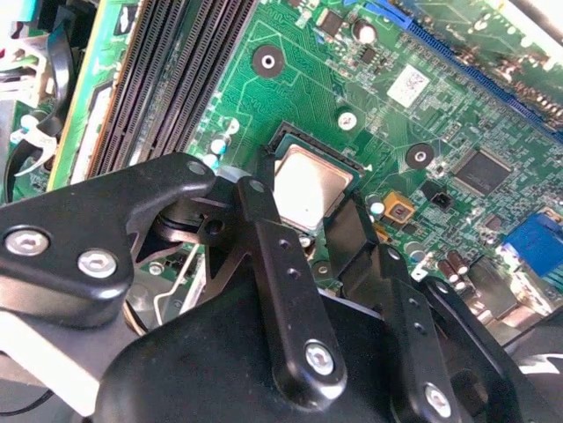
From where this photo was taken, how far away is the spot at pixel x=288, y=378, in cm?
6
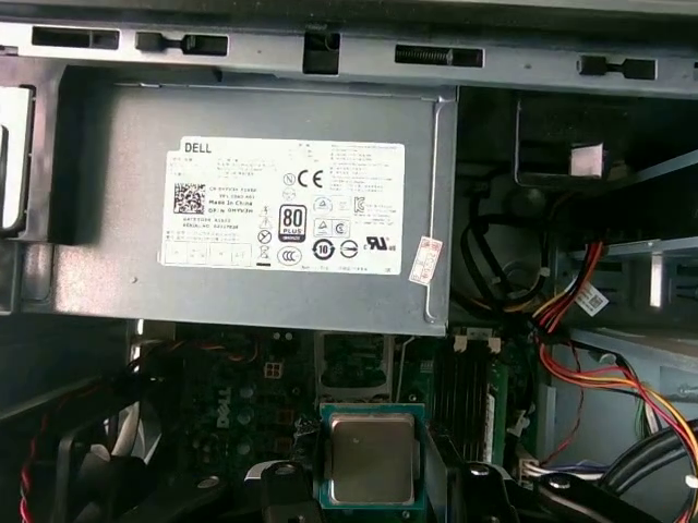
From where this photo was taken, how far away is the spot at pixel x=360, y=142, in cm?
14
